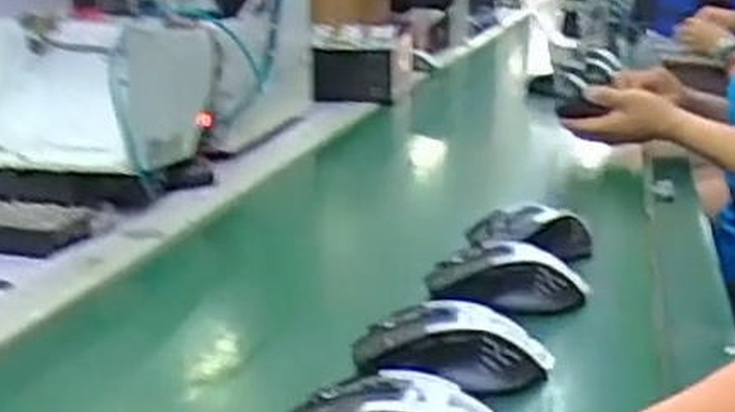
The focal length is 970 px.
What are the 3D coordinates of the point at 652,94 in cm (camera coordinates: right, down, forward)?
(33.9, -13.3, 113.0)

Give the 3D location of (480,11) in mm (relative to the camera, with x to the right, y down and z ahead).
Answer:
(314, -526, 2669)

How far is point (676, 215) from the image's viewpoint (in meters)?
0.953

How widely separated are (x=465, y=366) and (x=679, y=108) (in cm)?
67.1

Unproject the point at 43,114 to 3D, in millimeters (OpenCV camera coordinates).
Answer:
(-311, -86, 1021)

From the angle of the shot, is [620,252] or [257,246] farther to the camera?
[257,246]

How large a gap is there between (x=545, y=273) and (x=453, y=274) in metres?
0.066

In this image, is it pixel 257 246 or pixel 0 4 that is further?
pixel 0 4

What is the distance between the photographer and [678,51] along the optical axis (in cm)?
207.4

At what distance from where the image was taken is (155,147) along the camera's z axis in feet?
3.007

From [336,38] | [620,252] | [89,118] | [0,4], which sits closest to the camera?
[620,252]

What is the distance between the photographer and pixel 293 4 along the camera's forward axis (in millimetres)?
1416

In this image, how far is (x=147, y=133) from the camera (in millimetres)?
927

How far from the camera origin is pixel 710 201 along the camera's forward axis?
5.791 feet

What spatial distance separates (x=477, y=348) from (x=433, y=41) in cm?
173.9

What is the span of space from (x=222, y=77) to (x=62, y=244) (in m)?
0.346

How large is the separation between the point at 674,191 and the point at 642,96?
0.192 m

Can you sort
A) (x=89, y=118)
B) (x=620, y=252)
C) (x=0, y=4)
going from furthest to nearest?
(x=0, y=4)
(x=89, y=118)
(x=620, y=252)

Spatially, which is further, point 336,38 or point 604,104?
point 336,38

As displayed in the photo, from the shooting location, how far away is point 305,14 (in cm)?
145.6

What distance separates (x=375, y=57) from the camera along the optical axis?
150.6 centimetres

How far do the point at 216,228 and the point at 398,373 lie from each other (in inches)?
21.62

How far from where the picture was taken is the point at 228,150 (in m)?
1.139
